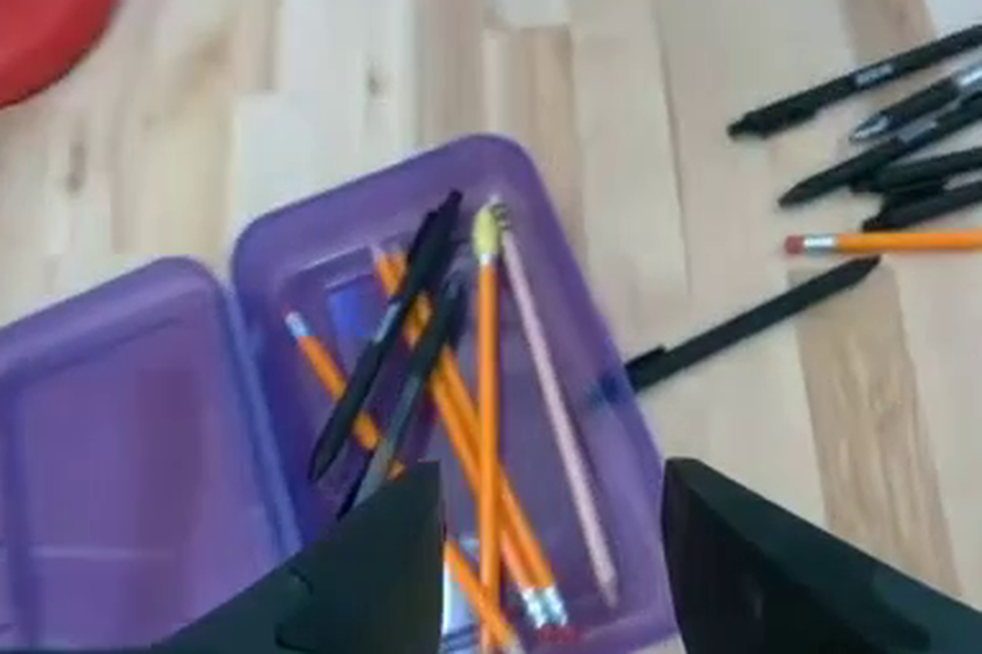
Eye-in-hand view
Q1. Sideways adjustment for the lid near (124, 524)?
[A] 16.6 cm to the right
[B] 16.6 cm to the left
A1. [B]

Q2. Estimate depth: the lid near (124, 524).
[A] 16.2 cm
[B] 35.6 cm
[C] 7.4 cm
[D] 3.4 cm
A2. [B]

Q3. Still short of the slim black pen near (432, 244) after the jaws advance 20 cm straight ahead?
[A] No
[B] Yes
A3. [B]

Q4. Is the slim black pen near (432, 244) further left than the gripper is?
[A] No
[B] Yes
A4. [B]

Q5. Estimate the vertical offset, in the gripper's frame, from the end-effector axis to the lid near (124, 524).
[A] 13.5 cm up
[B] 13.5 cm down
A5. [B]

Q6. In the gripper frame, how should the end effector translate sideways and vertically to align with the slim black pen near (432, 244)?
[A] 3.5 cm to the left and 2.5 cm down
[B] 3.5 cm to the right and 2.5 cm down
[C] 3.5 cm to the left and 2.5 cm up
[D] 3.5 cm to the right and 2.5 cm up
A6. [A]

